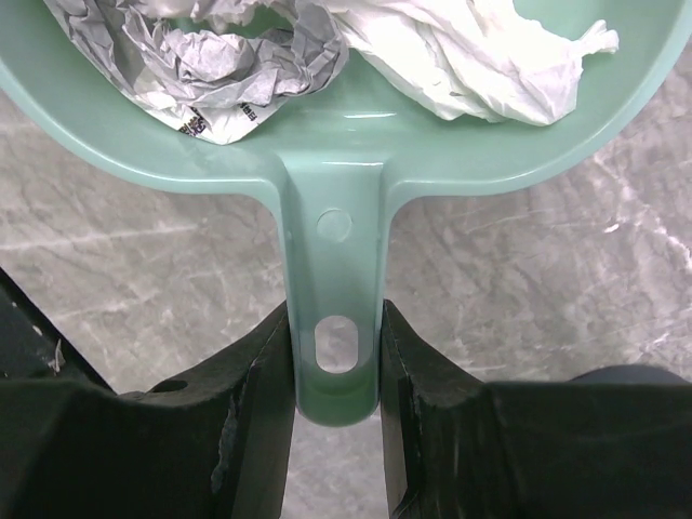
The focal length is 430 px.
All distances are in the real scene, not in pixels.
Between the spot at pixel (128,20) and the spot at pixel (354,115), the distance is 2.4 inches.
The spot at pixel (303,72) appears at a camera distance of 4.3 inches.
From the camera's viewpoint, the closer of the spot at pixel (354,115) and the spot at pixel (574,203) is the spot at pixel (354,115).
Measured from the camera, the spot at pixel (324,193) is 4.1 inches away.
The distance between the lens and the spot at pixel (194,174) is 3.8 inches.
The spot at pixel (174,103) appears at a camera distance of 4.3 inches.
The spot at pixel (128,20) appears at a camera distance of 4.0 inches.
